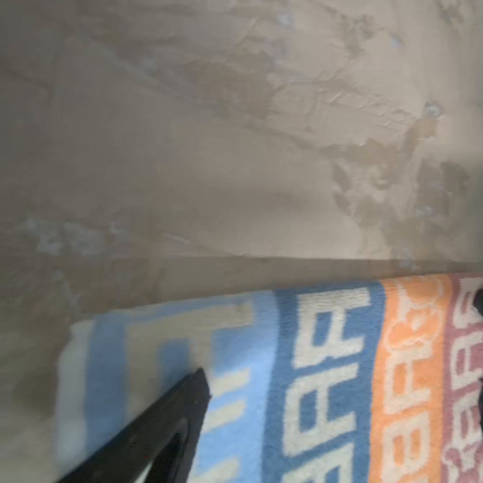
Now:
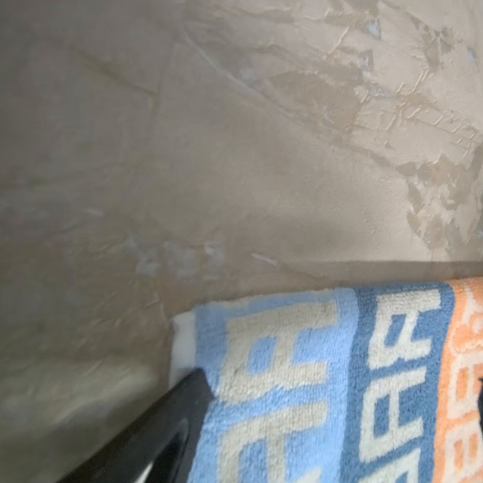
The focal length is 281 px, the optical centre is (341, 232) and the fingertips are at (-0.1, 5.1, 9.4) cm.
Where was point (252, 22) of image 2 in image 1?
[151, 15]
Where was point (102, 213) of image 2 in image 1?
out of view
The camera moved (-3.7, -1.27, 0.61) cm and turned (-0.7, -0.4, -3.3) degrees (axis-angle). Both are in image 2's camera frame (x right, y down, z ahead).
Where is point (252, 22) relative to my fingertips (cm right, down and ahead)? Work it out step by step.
Match in image 1: (151, 15)
Lens distortion: small
Corrected for the turn = (151, 15) rotated by (0.7, 0.4, 3.3) degrees = (165, 0)
Disparity in x = 165 - 252 = -87 px
Pixels from centre = 165 - 341 = -176 px
Depth = (focal length × move right - pixels from centre × move ahead) / disparity = (281 × (-3.7) - (-176) × 0.61) / (-87) = (-1039.7 - (-107.36)) / (-87) = -932.34 / (-87) = 10.7 cm
Right of the camera ≈ -3.4 cm
Down from the camera ≈ -7.5 cm
Offset = (right, down, depth) - fingertips = (-3.4, -7.5, 10.7) - (-0.1, 5.1, 9.4) = (-3.3, -12.6, 1.3) cm
Between the fingers? no
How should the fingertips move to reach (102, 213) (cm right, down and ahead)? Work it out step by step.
Match in image 1: out of view, so can't triangulate
Depth by eye ≈ 8.4 cm
Right of the camera = (x - centre x) × depth / focal length = (102 - 341) × 8.4 / 281 = -7.1 cm
Down from the camera = (y - centre y) × depth / focal length = (213 - 232) × 8.4 / 281 = -0.6 cm
Offset = (right, down, depth) - fingertips = (-7.1, -0.6, 8.4) - (-0.1, 5.1, 9.4) = (-7.0, -5.7, -1.0) cm
Between the fingers? no
